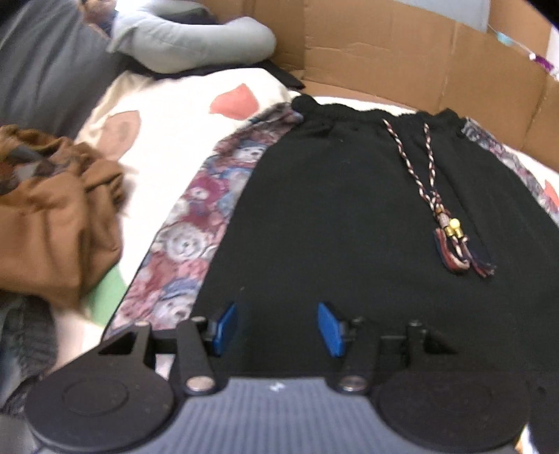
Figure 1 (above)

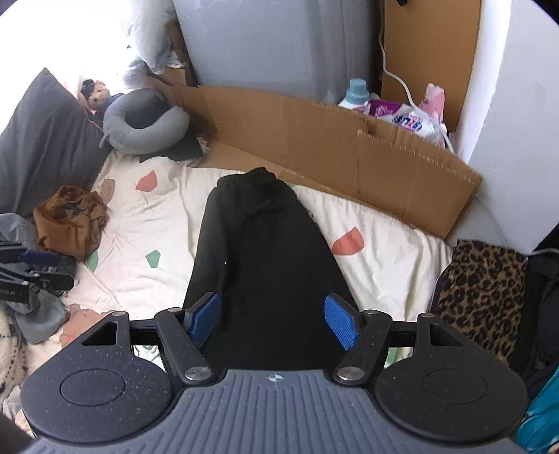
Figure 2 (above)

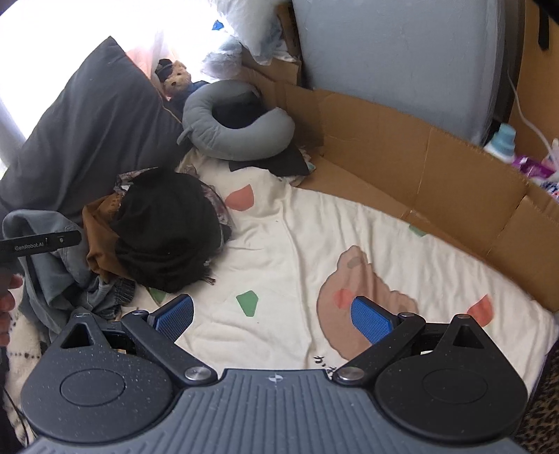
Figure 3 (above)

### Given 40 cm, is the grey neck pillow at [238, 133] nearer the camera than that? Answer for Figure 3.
Nope

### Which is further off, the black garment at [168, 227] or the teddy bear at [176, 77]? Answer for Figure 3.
The teddy bear is farther.

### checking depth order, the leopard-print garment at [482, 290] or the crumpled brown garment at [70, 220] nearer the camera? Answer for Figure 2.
The leopard-print garment sits closer.

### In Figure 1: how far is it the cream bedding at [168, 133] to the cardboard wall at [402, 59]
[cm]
About 44.2 cm.

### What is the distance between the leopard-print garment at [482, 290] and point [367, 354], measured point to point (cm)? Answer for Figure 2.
roughly 44.7 cm

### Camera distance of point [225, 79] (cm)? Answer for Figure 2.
62.1 cm from the camera.

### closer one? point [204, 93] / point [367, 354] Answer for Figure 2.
That would be point [367, 354].

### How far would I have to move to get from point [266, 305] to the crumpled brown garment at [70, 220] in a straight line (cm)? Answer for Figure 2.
It's about 61.4 cm.

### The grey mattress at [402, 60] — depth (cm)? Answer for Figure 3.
Its depth is about 36.4 cm.

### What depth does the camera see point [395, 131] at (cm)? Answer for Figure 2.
43.0 cm or so.

